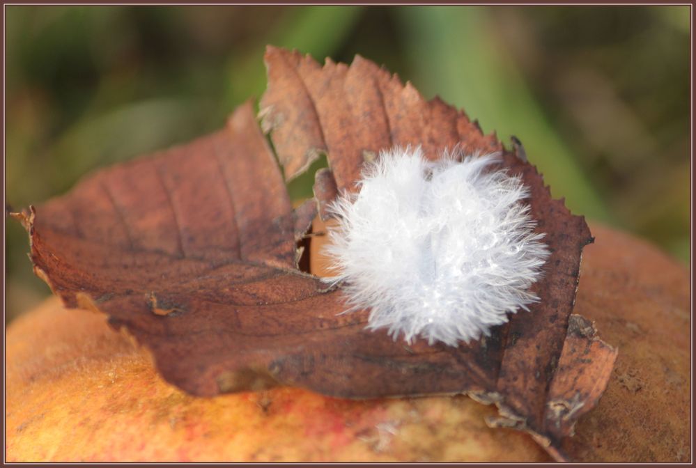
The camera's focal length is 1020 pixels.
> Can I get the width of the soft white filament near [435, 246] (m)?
0.019 m.
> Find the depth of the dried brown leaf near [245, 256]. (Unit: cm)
9.9 cm.
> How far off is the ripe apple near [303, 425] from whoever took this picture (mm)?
84 mm.
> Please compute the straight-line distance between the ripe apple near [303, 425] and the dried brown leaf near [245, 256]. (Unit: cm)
2.1 cm.
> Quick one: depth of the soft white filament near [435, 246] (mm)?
90 mm.
